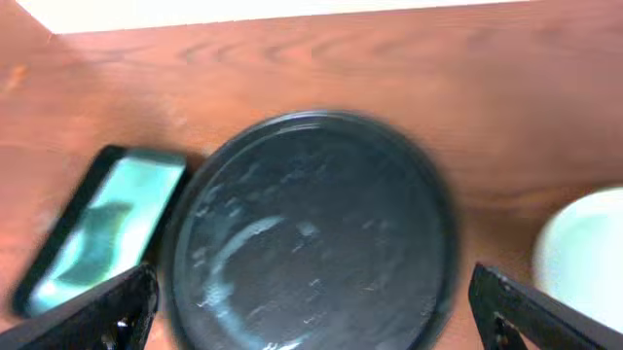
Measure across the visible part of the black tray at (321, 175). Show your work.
True size ≈ 36.7 cm
Opposite edges: (165, 230), (456, 230)
Size in pixels = 456 − 165 = 291 px
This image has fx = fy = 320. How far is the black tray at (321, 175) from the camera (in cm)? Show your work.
Distance from the camera = focal length × true size ÷ size in pixels = 320 × 36.7 ÷ 291 = 40.4 cm
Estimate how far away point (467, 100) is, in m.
0.399
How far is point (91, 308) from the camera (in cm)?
6.7
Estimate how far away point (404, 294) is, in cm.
31.9
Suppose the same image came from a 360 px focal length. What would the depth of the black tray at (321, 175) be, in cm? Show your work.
Distance from the camera = focal length × true size ÷ size in pixels = 360 × 36.7 ÷ 291 = 45.4 cm
